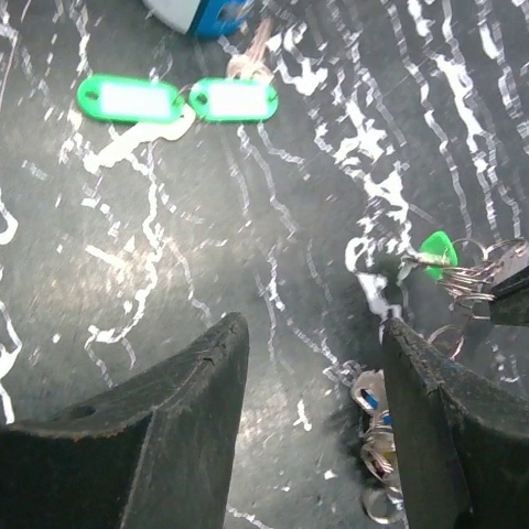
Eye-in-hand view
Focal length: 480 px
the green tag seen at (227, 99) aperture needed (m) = 0.024
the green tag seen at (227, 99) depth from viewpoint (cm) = 25.7
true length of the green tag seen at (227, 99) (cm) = 4.9
